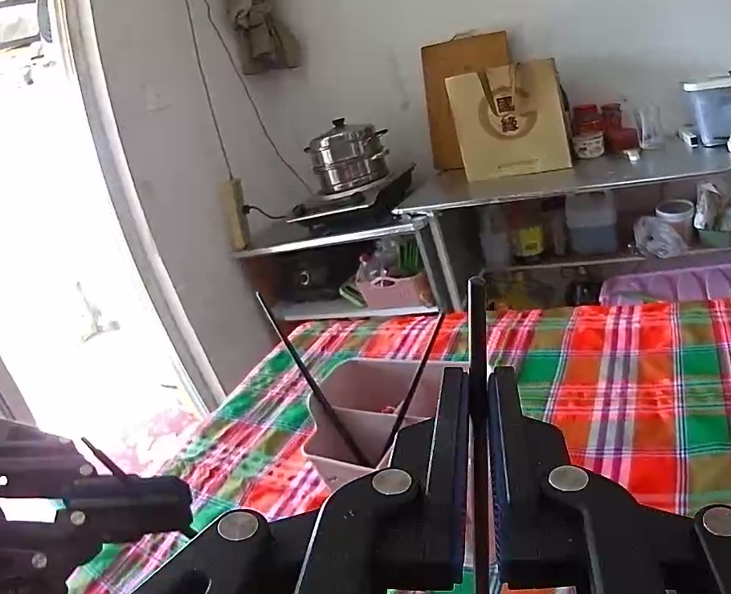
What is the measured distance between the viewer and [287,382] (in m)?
0.72

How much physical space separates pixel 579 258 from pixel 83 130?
5.366ft

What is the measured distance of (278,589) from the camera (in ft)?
0.24

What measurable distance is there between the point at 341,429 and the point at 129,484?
249mm

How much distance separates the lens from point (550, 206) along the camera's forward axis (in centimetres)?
147.7

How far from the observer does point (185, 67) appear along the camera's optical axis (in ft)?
4.82

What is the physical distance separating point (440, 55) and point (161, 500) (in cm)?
161.8

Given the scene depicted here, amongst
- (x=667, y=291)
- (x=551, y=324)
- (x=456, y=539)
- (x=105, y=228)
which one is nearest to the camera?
(x=456, y=539)

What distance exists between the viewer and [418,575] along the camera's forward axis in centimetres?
6.9

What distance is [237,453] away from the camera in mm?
595

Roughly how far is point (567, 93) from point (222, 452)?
1.42m

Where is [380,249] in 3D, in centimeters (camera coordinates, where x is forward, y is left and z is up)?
(151.8, -4.5, 14.6)

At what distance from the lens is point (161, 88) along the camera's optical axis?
55.50 inches

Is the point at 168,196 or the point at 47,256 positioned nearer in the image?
the point at 168,196

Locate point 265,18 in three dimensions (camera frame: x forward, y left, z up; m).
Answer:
(1.658, 0.433, 1.041)

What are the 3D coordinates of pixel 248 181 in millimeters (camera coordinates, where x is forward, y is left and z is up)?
(1723, 433, 406)

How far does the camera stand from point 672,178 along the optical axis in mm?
958

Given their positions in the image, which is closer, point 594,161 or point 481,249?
point 594,161

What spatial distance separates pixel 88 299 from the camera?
143.95 inches

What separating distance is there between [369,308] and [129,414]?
1.52 metres

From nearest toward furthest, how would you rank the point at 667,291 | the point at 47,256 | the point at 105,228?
the point at 667,291 < the point at 105,228 < the point at 47,256

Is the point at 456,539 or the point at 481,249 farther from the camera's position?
the point at 481,249

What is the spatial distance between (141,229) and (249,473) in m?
1.13
